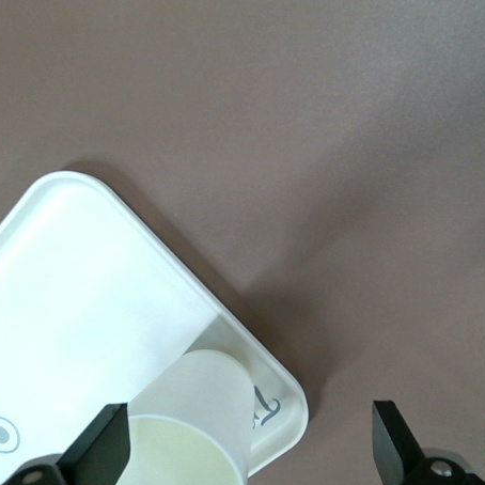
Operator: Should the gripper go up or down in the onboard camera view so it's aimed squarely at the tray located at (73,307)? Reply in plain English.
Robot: Go up.
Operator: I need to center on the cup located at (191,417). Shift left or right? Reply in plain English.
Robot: Left, no doubt.
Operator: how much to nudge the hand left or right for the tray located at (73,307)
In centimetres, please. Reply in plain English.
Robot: 11.8 cm left, roughly.
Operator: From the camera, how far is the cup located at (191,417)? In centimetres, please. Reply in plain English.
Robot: Maybe 17.4 cm.
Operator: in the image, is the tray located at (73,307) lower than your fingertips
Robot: No.
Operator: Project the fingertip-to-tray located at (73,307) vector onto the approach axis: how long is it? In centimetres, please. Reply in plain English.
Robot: 10.0 cm or so.
